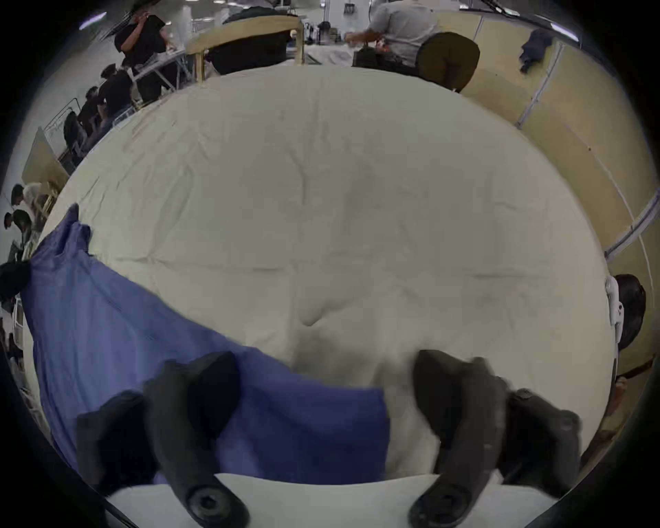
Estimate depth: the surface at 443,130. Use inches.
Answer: 8.0 in
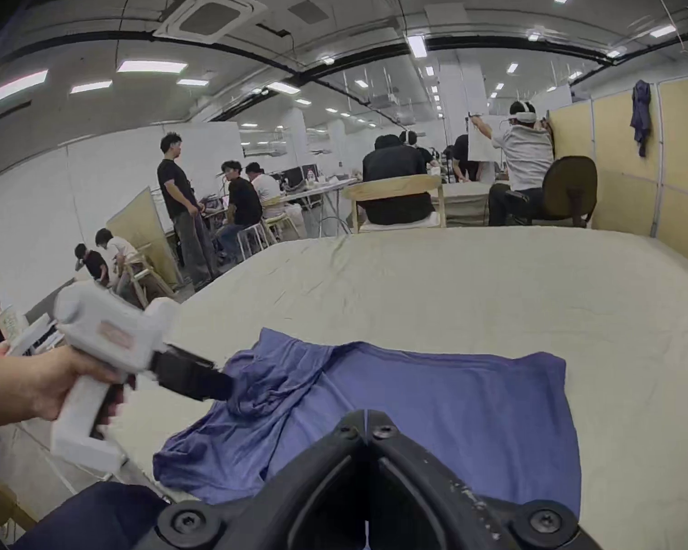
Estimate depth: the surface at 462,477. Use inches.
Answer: 7.6 in
